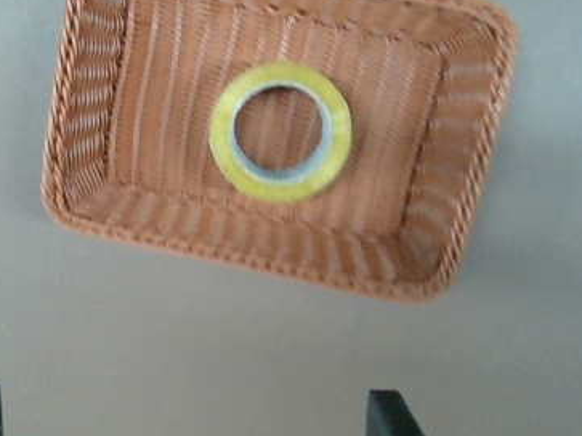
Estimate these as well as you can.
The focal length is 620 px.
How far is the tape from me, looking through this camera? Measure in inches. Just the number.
19.7
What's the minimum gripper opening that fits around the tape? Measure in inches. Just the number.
4.3
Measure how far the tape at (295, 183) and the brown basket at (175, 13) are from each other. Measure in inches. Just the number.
7.0
